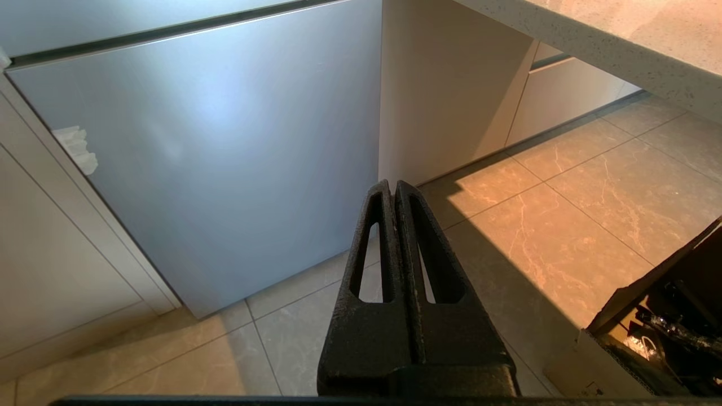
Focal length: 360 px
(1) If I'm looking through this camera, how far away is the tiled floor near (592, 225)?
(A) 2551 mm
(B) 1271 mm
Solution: B
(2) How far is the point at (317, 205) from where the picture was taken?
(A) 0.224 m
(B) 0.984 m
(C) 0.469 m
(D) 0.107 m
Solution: B
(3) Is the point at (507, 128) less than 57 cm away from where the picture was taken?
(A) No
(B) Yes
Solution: A
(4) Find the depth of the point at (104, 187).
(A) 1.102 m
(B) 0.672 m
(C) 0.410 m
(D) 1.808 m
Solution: B
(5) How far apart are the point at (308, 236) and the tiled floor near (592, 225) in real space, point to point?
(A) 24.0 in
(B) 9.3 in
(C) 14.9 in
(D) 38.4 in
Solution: D
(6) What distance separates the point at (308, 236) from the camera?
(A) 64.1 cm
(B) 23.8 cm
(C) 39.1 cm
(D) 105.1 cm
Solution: D
